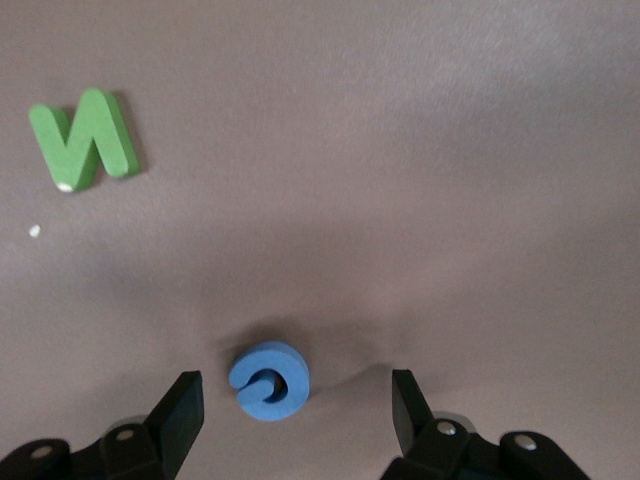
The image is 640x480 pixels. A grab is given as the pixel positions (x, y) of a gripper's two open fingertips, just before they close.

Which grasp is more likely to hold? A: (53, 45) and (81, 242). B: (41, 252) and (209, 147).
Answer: A

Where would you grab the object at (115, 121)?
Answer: [[25, 163], [155, 123]]

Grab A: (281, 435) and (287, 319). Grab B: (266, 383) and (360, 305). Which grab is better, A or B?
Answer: A

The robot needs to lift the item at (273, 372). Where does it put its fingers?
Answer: [[207, 359], [333, 395]]

